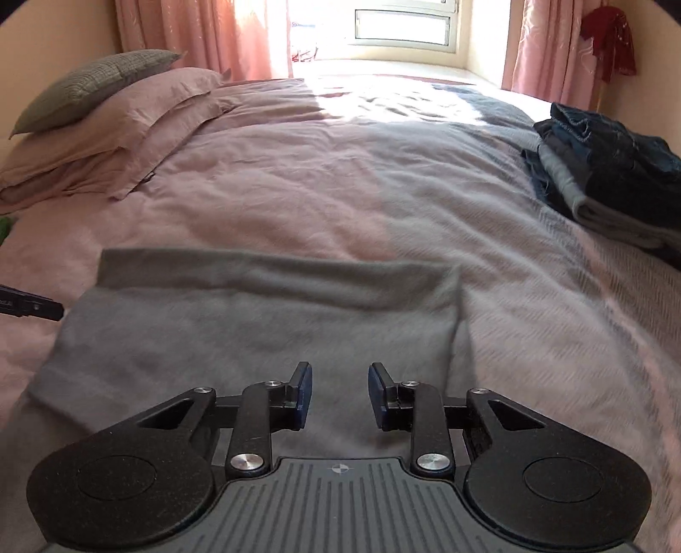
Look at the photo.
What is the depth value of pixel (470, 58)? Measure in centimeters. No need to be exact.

168 centimeters

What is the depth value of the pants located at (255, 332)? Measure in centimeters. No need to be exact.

26 centimeters

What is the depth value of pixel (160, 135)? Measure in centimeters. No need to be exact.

53 centimeters

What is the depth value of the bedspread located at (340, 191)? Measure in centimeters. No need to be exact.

42 centimeters

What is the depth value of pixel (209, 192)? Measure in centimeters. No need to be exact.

41 centimeters

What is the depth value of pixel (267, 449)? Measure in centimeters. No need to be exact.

6 centimeters

